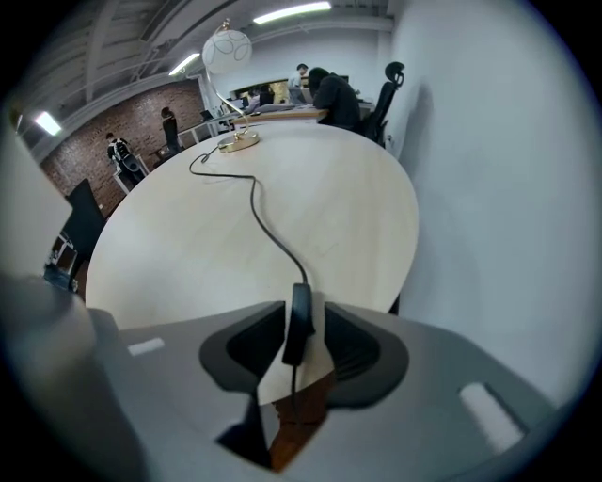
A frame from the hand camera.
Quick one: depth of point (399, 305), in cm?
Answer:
Along the camera's viewing axis, point (399, 305) is 63.9 centimetres out.
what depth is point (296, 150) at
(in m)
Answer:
From where the picture was taken, point (296, 150) is about 0.348 metres away.
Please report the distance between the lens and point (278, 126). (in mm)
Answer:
From the viewpoint of this photo, point (278, 126) is 571 millimetres away.
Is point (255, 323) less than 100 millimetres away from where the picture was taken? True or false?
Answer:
True
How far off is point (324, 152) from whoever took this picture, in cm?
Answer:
Looking through the camera, point (324, 152) is about 33.1 centimetres away.
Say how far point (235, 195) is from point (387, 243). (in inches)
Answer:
The Euclidean distance from point (235, 195) to point (387, 243) measures 9.9 inches.
